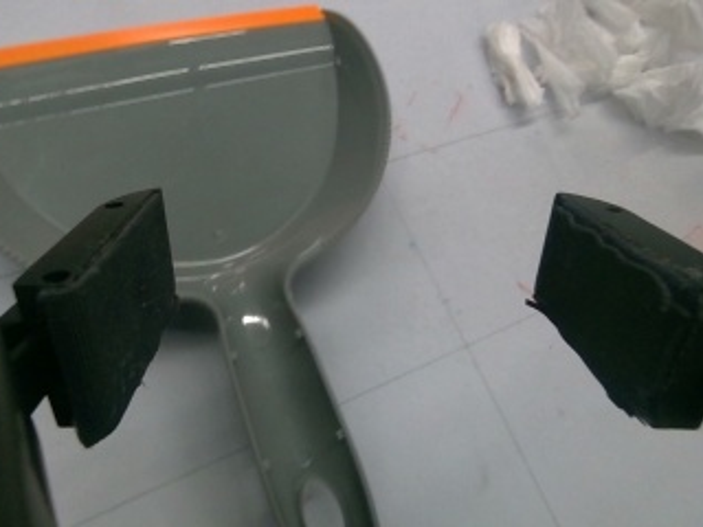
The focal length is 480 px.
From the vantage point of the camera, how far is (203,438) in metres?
0.166

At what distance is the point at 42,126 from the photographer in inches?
7.61

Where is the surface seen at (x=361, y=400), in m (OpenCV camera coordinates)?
(0.004, 0.052, 0.183)

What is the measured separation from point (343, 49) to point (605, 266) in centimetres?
19.3

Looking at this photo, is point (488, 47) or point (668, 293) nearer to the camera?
point (668, 293)

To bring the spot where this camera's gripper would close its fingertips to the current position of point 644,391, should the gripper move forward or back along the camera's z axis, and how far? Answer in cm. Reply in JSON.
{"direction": "back", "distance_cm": 3.0}

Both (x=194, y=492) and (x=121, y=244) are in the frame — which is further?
(x=194, y=492)

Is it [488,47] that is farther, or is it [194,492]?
[488,47]

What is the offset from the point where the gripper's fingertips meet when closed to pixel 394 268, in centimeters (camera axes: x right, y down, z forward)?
(1.9, 0.7, 9.8)

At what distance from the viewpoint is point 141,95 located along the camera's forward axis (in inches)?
8.24

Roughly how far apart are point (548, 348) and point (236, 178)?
153mm

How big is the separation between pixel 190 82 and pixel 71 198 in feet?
0.250

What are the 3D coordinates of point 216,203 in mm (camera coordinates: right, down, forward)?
(-57, -26, 200)

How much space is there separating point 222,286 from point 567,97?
7.87 inches

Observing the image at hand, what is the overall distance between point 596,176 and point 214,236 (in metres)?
0.193

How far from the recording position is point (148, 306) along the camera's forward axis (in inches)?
3.33

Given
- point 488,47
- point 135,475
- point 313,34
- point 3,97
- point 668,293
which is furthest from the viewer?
point 488,47

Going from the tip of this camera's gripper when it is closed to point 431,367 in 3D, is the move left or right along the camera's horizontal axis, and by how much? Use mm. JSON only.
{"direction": "right", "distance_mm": 33}

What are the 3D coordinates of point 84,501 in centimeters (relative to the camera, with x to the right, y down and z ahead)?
(-8.7, 7.8, 15.0)

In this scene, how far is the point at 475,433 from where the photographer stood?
0.616ft

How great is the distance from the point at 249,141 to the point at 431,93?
0.099 metres

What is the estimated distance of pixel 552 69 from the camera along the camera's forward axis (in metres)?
0.252

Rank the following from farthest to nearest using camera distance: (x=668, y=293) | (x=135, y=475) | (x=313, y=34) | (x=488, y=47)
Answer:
(x=488, y=47)
(x=313, y=34)
(x=135, y=475)
(x=668, y=293)

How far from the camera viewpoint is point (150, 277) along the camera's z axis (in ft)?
0.282

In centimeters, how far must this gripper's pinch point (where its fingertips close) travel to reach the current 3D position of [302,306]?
8.8

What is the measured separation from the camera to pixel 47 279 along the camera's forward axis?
68 millimetres

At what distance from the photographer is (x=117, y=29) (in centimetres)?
21.9
